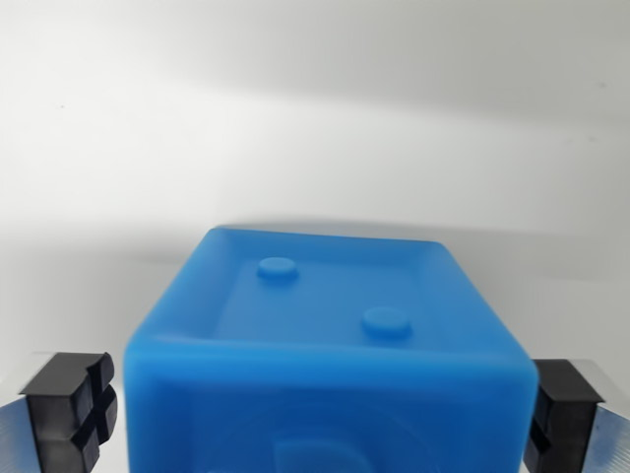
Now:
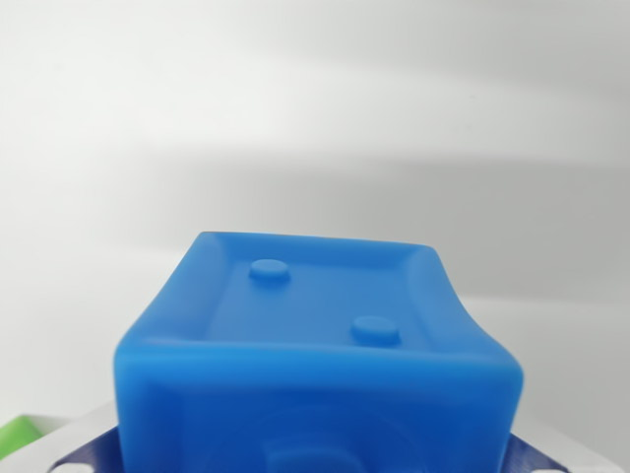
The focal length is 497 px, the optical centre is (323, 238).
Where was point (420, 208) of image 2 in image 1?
[505, 279]
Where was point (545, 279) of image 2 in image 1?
out of view
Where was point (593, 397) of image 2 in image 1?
out of view
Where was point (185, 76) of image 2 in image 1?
[77, 43]
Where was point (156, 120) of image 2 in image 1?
[28, 126]
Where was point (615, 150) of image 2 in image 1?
out of view
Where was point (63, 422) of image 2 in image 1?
out of view
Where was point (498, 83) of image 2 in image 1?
out of view
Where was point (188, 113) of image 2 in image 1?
[87, 113]
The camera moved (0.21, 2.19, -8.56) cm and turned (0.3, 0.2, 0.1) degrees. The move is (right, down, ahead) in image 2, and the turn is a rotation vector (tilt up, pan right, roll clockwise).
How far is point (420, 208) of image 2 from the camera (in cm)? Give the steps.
Same point in image 1: (505, 279)
Lens distortion: small
With the camera's turn undone = (505, 279) rotated by (-0.3, -0.2, -0.1) degrees = (503, 281)
Disparity in x = 503 − 420 = 83 px
Pixels from centre = 503 − 323 = 180 px
Depth = (focal length × move right − pixels from centre × move ahead) / disparity = (497 × 0.21 − 180 × (-8.56)) / 83 = (104.37 − (-1540.8)) / 83 = 1645.17 / 83 = 19.8 cm
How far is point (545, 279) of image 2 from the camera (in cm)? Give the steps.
Same point in image 1: out of view, so can't triangulate
Depth ≈ 20.9 cm
